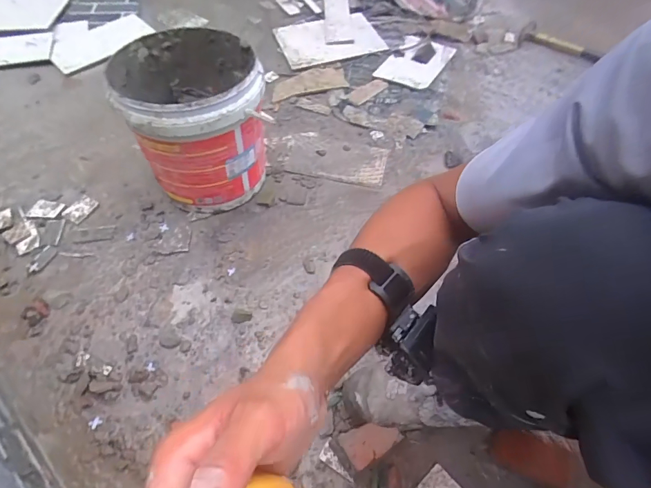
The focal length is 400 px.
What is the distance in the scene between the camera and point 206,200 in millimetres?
794

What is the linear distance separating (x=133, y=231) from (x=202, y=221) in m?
0.137

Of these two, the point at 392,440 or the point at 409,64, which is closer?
the point at 392,440

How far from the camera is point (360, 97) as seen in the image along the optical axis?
3.347ft

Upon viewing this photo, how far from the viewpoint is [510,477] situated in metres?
0.554

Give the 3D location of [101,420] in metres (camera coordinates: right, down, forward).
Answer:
(-0.336, 0.265, 0.599)

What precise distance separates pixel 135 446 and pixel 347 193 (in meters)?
0.595

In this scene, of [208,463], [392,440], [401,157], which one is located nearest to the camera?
[208,463]

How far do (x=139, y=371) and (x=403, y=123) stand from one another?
77.3cm

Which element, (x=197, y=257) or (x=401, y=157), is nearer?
(x=197, y=257)

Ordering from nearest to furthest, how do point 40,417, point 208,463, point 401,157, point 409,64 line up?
1. point 208,463
2. point 40,417
3. point 401,157
4. point 409,64

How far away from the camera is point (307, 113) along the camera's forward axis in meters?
1.003

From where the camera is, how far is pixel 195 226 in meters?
0.816

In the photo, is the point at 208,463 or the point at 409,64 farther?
the point at 409,64

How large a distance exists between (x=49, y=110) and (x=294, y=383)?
1.101 meters

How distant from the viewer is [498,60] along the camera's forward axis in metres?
1.141

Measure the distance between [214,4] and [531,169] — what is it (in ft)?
4.064

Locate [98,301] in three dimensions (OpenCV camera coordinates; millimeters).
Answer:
(-408, 104, 716)

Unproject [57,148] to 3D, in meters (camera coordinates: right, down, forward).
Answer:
(-0.626, -0.224, 0.933)

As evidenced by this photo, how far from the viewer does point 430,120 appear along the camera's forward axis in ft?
3.180

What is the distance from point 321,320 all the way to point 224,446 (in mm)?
116

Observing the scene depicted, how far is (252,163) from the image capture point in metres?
0.788

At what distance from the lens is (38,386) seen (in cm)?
62.8
